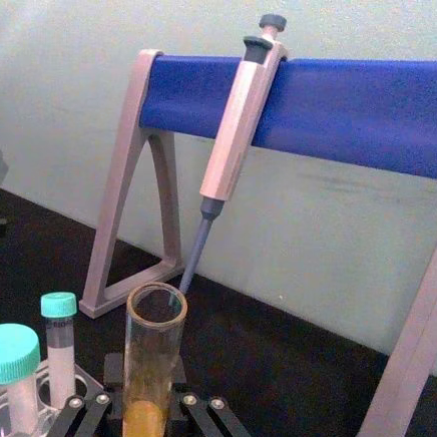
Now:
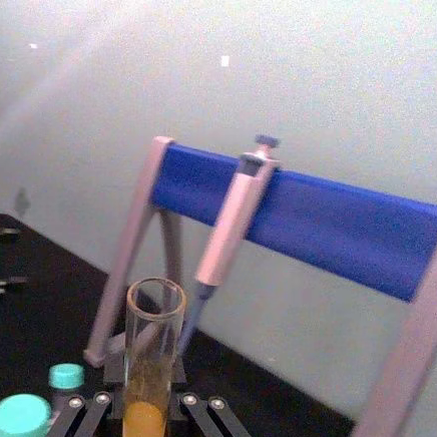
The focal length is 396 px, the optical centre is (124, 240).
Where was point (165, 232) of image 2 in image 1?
[158, 163]
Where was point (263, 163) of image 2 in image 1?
[270, 47]
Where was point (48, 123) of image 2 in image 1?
[21, 73]
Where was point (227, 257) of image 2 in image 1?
[233, 164]
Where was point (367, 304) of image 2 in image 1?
[386, 219]
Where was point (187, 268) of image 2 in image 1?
[184, 209]
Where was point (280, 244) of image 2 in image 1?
[294, 143]
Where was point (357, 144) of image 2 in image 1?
[370, 36]
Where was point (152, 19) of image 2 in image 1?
out of view
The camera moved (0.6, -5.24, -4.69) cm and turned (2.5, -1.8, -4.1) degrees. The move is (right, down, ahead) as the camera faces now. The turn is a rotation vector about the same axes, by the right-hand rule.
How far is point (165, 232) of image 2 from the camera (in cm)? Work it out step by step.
Same point in image 1: (158, 163)
Lens distortion: small
With the camera's turn undone = (158, 163) rotated by (-2.5, 1.8, 4.1) degrees = (175, 184)
Shift in y = 184 - 232 = -48 px
Pixels from centre = 184 - 240 = -56 px
Depth = (focal length · move down - pixels from centre · move ahead) / shift = (396 · (-5.24) - (-56) · (-4.69)) / (-48) = (-2075.04 - 262.64) / (-48) = -2337.68 / (-48) = 48.7 cm
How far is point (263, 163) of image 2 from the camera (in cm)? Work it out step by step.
Same point in image 1: (270, 47)
Lens distortion: small
With the camera's turn undone = (270, 47) rotated by (-2.5, 1.8, 4.1) degrees = (294, 77)
Shift in y = 77 - 163 = -86 px
Pixels from centre = 77 - 240 = -163 px
Depth = (focal length · move down - pixels from centre · move ahead) / shift = (396 · (-5.24) - (-163) · (-4.69)) / (-86) = (-2075.04 - 764.47) / (-86) = -2839.51 / (-86) = 33.0 cm
